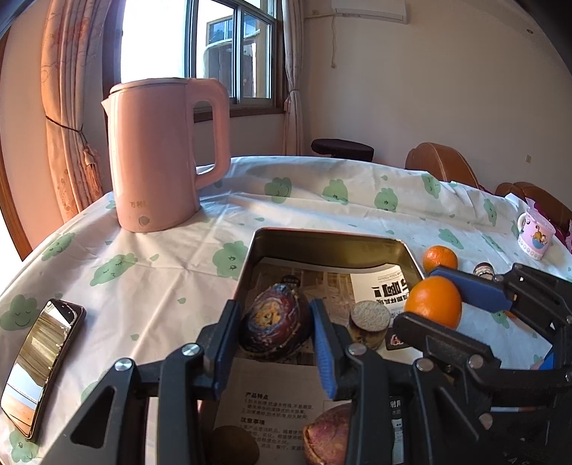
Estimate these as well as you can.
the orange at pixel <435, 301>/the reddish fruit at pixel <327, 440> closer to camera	the reddish fruit
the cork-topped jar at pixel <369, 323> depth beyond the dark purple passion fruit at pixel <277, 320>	45 mm
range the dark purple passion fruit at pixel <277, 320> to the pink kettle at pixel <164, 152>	266 mm
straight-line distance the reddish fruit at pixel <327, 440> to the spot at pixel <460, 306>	93 mm
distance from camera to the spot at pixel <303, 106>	2238 mm
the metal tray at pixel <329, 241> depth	220 mm
